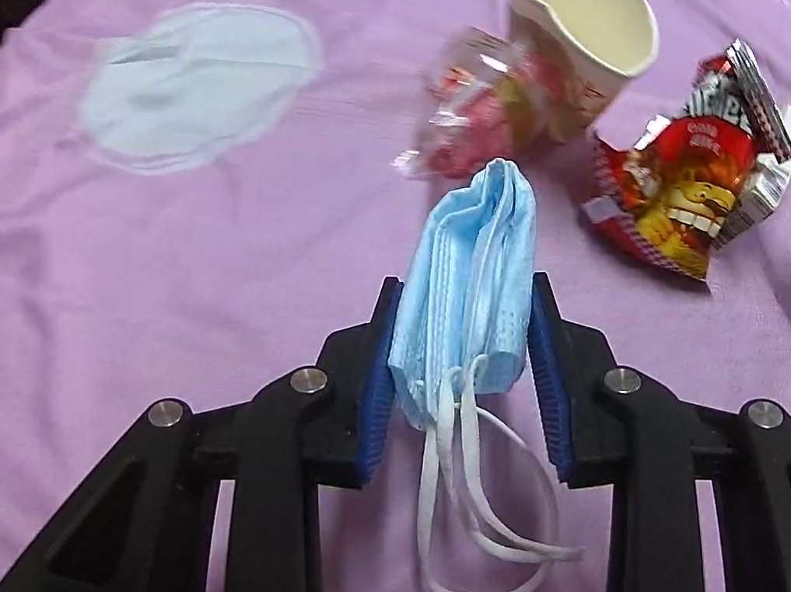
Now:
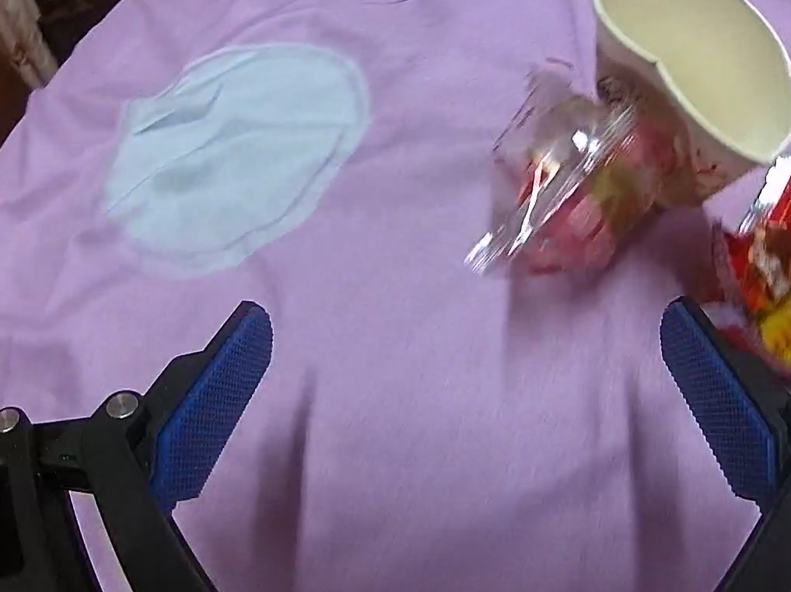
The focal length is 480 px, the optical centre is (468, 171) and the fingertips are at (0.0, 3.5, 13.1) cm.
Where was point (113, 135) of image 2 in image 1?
[89, 66]
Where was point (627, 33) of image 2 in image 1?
out of view
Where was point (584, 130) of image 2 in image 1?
[492, 57]
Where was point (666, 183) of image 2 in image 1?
[557, 112]
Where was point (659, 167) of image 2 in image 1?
[550, 90]
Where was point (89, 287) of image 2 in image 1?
[61, 184]
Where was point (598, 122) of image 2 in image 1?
[504, 52]
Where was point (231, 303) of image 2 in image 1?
[195, 194]
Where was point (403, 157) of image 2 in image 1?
[347, 92]
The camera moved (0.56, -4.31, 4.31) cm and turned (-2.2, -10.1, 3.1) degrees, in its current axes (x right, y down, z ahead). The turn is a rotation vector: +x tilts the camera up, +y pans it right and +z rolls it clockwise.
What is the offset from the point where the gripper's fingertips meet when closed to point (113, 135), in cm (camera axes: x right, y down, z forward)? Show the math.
Same point in image 1: (89, 66)
Lens distortion: too large to triangulate
Depth by eye ≈ 22.2 cm
Right of the camera ≈ -20.5 cm
Down from the camera ≈ -2.1 cm
Offset = (right, down, depth) - fingertips = (-20.5, -2.1, 22.2) - (0.0, 3.5, 13.1) = (-20.5, -5.6, 9.1) cm
Between the fingers? no
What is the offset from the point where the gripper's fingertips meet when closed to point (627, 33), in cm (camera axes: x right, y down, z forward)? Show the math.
Same point in image 1: out of view, so can't triangulate
Depth by eye ≈ 14.6 cm
Right of the camera ≈ 5.2 cm
Down from the camera ≈ -4.5 cm
Offset = (right, down, depth) - fingertips = (5.2, -4.5, 14.6) - (0.0, 3.5, 13.1) = (5.2, -8.0, 1.5) cm
Between the fingers? no
